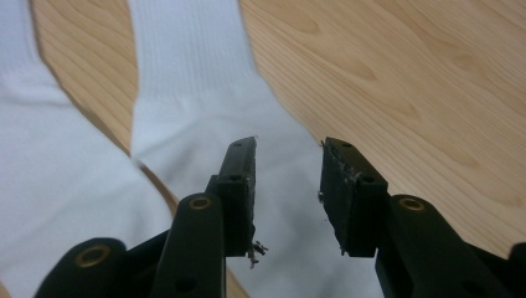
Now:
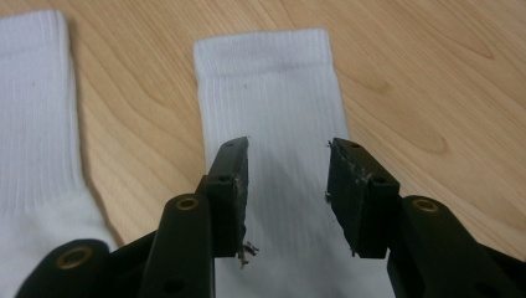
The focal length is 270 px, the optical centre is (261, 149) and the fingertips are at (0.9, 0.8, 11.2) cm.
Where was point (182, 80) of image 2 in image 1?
out of view
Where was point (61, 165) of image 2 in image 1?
[20, 47]
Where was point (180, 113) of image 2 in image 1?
[114, 11]
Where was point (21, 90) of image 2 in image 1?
out of view
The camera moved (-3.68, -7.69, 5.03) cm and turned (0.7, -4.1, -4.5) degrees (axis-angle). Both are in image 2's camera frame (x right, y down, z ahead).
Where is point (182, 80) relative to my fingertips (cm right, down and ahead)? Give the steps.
In image 1: out of view, so can't triangulate
Depth by eye ≈ 13.8 cm
Right of the camera = (x - centre x) × depth / focal length = (182 - 261) × 13.8 / 270 = -4.0 cm
Down from the camera = (y - centre y) × depth / focal length = (80 - 149) × 13.8 / 270 = -3.5 cm
From the fingertips = (right, down, depth) - fingertips = (-4.0, -3.5, 13.8) - (0.9, 0.8, 11.2) = (-4.9, -4.3, 2.6) cm
Between the fingers? no
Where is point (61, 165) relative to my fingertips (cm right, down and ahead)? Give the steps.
In image 1: (20, 47)
Lens distortion: small
Without the rotation = (20, 47) rotated by (-0.7, 4.1, 4.5) degrees = (62, 40)
Disparity in y = 40 - 165 = -125 px
Pixels from centre = 40 - 149 = -109 px
Depth = (focal length × move down - pixels from centre × move ahead) / disparity = (270 × (-7.69) - (-109) × 5.03) / (-125) = (-2076.3 - (-548.27)) / (-125) = -1528.03 / (-125) = 12.2 cm
Right of the camera ≈ -9.2 cm
Down from the camera ≈ 0.7 cm
From the fingertips = (right, down, depth) - fingertips = (-9.2, 0.7, 12.2) - (0.9, 0.8, 11.2) = (-10.1, -0.1, 1.0) cm
Between the fingers? no
